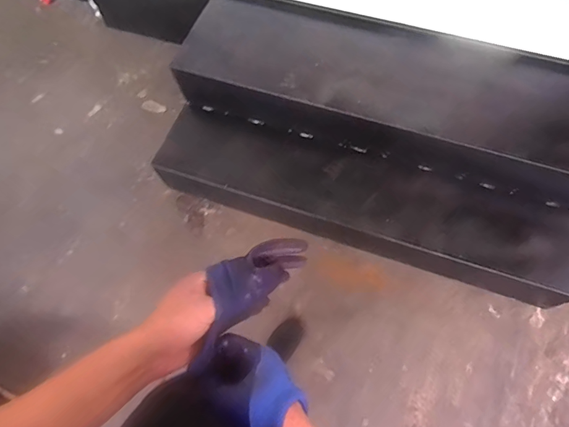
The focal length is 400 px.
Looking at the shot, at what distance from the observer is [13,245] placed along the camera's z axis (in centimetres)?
175.6

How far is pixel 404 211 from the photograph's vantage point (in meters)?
1.393

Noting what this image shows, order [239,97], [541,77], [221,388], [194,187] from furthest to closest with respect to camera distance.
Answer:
[194,187] → [239,97] → [541,77] → [221,388]

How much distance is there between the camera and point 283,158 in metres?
1.518

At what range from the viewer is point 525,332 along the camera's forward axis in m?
1.363

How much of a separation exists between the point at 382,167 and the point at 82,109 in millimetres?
1467

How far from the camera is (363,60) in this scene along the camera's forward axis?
1352mm

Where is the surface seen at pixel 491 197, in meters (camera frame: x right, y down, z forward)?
(0.725, -0.056, 1.347)

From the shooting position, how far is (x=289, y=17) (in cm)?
134.9

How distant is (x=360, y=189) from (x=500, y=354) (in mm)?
735

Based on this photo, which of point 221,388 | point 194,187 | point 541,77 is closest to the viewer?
point 221,388

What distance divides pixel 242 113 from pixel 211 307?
1.203 metres

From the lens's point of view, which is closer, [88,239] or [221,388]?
[221,388]

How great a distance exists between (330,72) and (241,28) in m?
0.371

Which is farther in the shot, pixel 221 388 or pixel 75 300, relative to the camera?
pixel 75 300

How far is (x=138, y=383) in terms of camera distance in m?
0.426

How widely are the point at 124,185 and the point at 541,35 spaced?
1.667 meters

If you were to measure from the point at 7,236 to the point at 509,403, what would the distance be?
6.595 ft

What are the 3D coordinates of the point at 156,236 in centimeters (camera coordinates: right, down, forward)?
(-51.9, 8.7, 170.2)

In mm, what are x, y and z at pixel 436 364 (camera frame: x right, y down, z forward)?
(503, 492, 1321)

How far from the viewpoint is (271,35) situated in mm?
1368

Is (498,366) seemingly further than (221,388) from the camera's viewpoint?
Yes

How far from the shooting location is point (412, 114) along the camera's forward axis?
1.422 metres
